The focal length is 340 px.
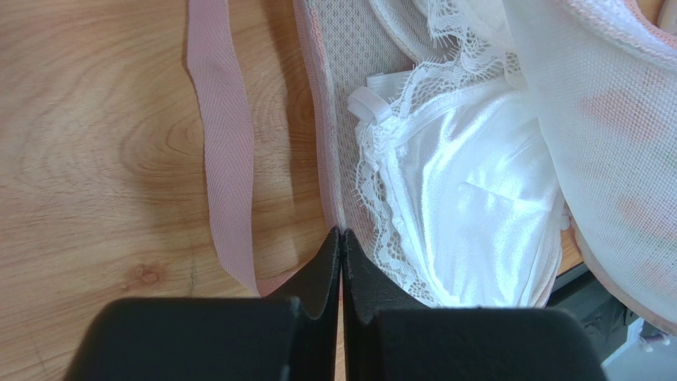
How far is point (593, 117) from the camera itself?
165mm

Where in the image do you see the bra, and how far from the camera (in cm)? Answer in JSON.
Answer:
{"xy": [476, 206], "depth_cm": 19.4}

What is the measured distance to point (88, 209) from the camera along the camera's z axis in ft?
0.400

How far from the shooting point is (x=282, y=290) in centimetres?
8.6

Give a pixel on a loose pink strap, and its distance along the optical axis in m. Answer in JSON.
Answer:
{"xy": [226, 135], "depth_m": 0.139}

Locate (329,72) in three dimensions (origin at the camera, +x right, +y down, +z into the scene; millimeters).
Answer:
(-6, -53, 150)

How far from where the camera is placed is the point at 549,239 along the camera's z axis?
8.91 inches

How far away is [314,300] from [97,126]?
10.1 centimetres

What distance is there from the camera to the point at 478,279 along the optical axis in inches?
7.99

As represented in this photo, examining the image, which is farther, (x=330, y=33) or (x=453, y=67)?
(x=453, y=67)

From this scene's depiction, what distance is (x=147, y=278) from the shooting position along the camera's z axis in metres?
0.137

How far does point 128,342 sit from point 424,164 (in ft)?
0.514

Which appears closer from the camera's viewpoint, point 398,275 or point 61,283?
point 61,283

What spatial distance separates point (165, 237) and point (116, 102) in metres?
0.053

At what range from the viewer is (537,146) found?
0.666ft

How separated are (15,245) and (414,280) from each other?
16.4cm

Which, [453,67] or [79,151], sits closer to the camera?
[79,151]

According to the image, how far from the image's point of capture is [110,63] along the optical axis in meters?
0.116

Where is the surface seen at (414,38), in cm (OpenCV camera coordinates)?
(3.4, -7.4, 16.4)
